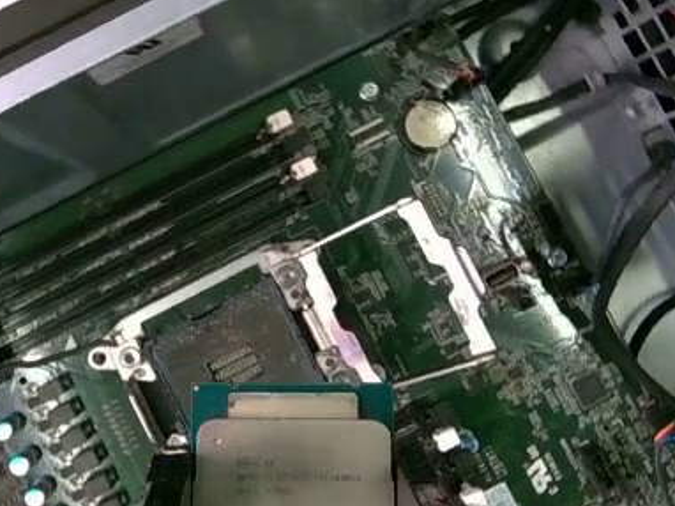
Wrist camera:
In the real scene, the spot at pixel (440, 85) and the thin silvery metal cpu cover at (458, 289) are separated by 8.3 cm, point to point.
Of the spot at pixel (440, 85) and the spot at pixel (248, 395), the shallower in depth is the spot at pixel (248, 395).
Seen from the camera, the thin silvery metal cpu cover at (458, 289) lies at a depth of 28.8 cm.
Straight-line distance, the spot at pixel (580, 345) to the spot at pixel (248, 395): 18.2 cm.
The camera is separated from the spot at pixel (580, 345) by 29.6 cm.
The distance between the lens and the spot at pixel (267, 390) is 15.9 cm.
